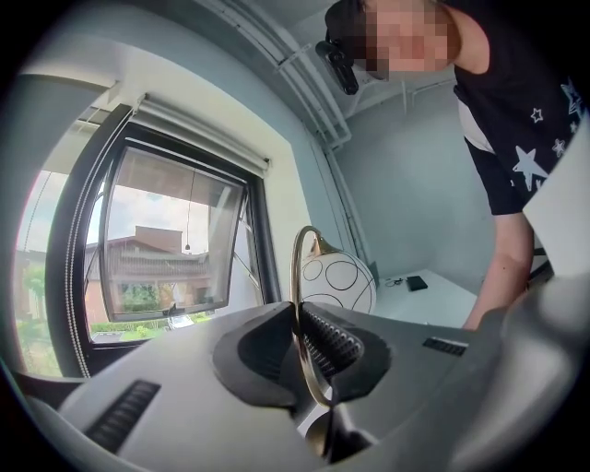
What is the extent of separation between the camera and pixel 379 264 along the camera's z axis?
4.847ft

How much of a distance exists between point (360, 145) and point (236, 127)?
186.4 centimetres

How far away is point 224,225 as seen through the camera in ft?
2.379

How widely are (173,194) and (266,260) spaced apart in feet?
1.741

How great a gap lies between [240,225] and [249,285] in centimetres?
33.0

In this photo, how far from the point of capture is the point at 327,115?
139.6 cm

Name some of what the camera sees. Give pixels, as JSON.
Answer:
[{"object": "shade", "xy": [338, 282]}]

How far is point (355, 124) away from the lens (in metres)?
1.724

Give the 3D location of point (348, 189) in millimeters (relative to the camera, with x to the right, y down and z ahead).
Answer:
(724, -613, 1734)

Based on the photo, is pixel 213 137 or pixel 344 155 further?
pixel 344 155

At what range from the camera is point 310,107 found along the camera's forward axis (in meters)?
1.192

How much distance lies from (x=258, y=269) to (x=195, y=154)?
23.27 inches

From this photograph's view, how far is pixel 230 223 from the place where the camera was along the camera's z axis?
2.465 ft

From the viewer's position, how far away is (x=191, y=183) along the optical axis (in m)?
0.553

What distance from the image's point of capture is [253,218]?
68.9 cm

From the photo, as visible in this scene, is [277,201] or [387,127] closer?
[277,201]

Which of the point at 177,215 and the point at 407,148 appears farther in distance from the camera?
the point at 407,148

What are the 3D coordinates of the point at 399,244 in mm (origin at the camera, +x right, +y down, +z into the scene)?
(1214, 107, 1386)
